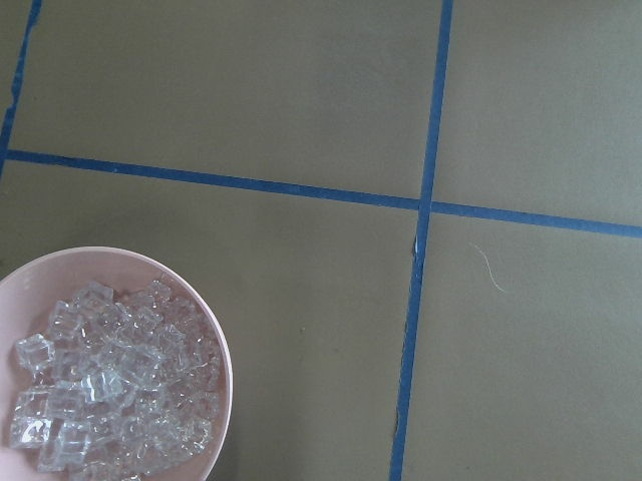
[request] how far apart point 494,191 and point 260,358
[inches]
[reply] 10.2 inches
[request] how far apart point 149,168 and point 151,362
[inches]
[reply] 7.1 inches
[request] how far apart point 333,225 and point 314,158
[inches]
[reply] 2.6 inches
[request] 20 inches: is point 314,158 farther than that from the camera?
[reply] no
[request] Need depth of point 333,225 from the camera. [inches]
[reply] 16.7 inches
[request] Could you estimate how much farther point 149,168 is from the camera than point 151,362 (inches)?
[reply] 2.7 inches
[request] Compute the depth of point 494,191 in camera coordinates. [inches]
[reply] 16.7 inches
